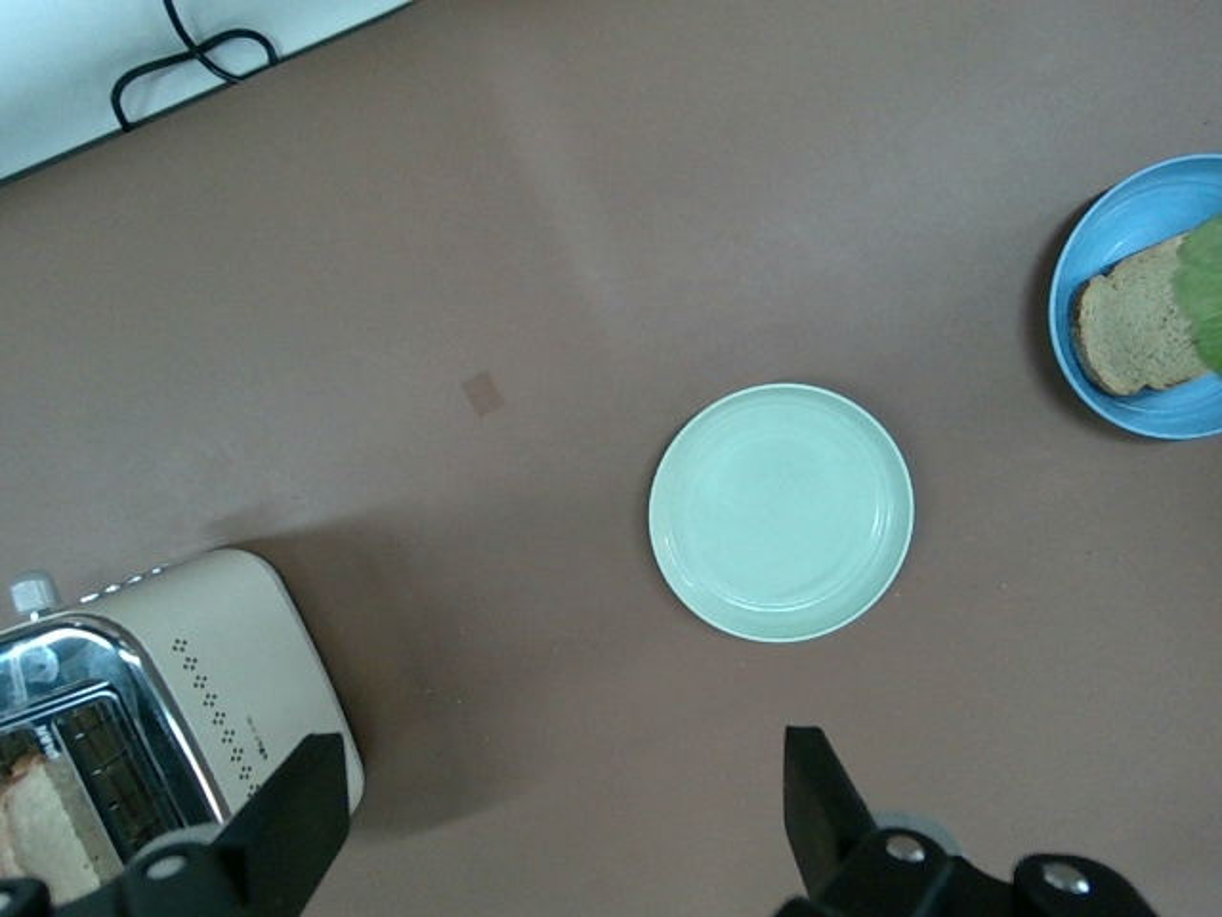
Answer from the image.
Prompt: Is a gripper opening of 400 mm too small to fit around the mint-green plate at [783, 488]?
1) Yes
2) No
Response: 2) No

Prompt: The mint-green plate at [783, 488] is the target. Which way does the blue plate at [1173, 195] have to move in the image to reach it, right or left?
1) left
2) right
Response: 1) left

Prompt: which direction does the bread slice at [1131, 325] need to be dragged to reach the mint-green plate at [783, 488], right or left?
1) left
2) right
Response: 1) left

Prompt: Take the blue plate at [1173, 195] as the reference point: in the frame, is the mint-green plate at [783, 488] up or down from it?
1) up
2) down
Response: 2) down

